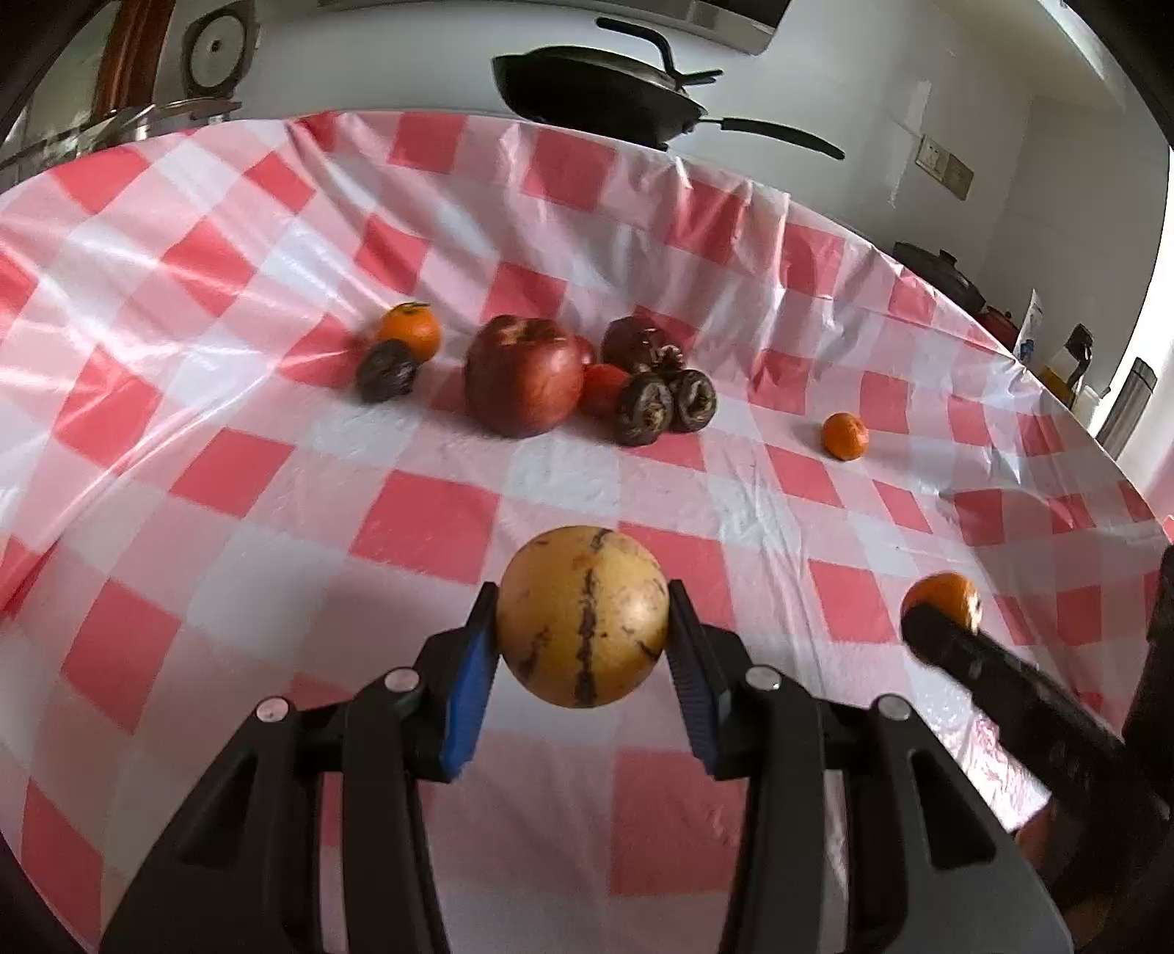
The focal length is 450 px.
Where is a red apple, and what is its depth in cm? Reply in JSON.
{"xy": [524, 374], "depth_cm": 21.9}
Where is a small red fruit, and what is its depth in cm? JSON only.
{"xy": [605, 387], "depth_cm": 27.0}
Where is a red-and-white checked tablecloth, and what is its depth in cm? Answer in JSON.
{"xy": [255, 469], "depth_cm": 18.1}
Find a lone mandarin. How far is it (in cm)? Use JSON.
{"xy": [845, 434], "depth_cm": 32.2}
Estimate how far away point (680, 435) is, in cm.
29.1
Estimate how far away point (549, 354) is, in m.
0.22
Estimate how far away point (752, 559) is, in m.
0.22
